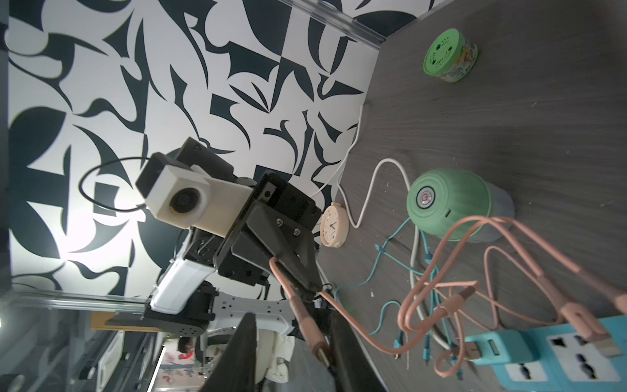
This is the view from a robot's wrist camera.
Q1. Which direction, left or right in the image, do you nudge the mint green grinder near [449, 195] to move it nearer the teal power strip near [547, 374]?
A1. right

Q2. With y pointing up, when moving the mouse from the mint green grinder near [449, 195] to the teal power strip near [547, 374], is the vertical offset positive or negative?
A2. negative

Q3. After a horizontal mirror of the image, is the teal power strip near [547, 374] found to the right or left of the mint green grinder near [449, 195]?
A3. left

